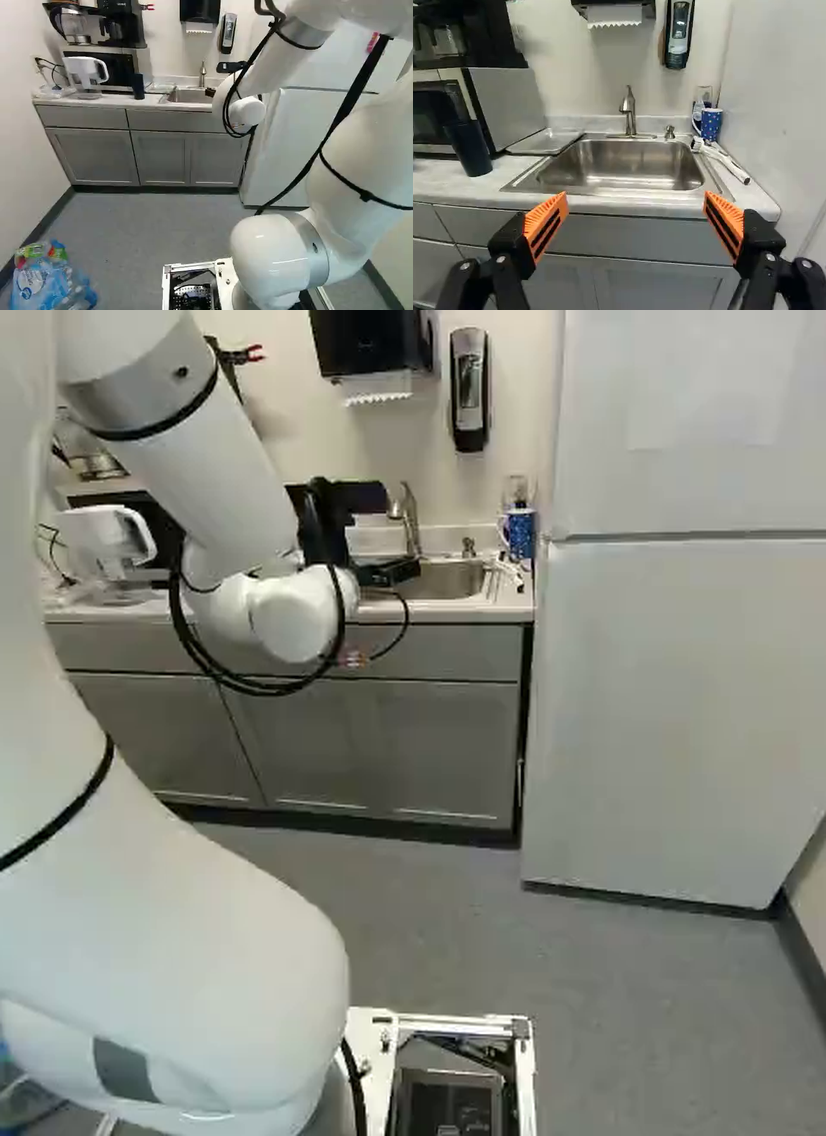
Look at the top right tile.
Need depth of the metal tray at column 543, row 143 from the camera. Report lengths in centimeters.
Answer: 85.0
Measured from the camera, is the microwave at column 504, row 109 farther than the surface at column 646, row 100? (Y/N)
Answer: N.
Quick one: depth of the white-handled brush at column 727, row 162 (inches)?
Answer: 21.6
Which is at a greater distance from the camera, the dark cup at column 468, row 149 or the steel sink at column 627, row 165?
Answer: steel sink
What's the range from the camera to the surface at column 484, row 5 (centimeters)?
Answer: 64.6
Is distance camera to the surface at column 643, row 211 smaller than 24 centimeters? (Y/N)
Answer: N.
